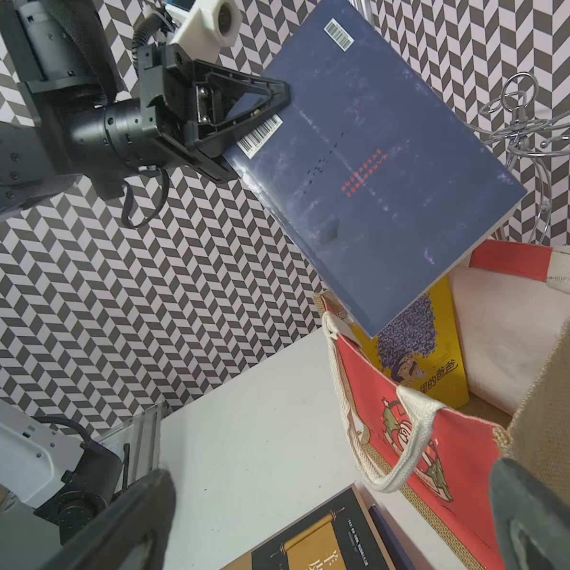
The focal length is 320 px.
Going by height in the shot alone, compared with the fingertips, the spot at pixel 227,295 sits higher.
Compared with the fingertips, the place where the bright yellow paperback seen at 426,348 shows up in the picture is higher.
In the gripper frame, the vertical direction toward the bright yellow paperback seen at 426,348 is down.
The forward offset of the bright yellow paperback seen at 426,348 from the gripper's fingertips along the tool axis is 27.6 centimetres.
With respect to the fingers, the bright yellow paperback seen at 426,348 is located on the right.
